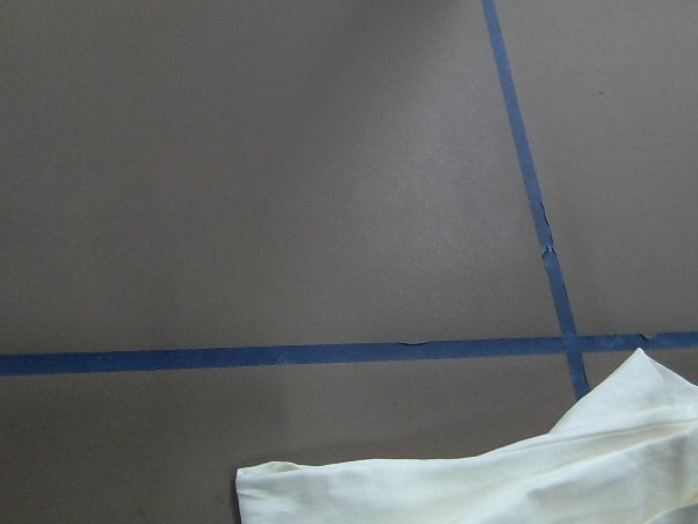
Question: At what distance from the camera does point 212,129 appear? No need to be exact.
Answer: Approx. 13 inches

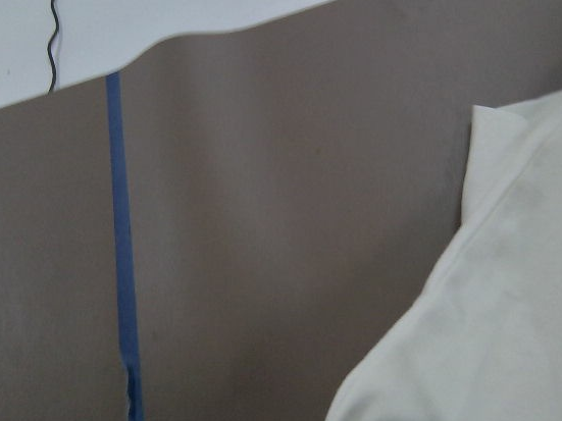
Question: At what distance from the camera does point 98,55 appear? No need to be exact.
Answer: Approx. 20 inches

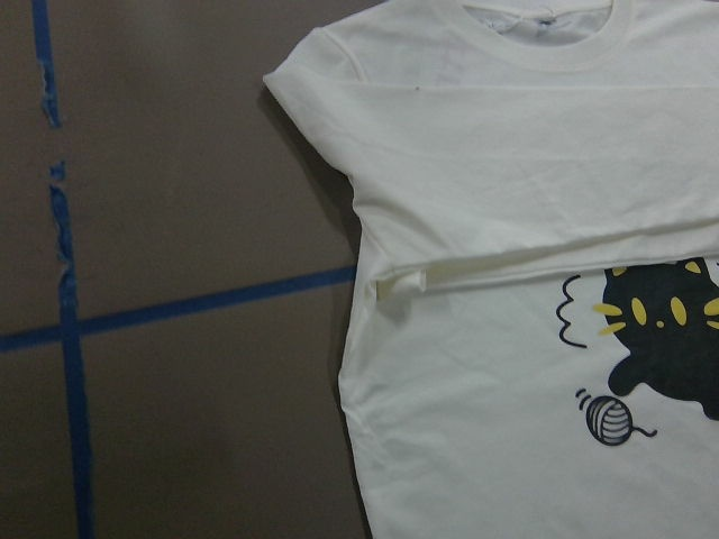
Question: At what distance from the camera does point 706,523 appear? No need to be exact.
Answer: Approx. 12 inches

